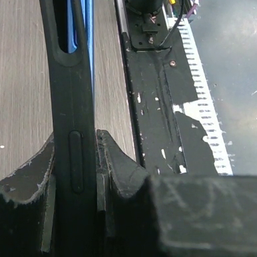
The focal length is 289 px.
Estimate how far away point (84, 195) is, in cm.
8.2
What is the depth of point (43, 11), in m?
0.080
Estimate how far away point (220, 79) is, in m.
0.483
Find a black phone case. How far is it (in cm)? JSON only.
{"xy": [72, 90], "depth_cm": 8.0}
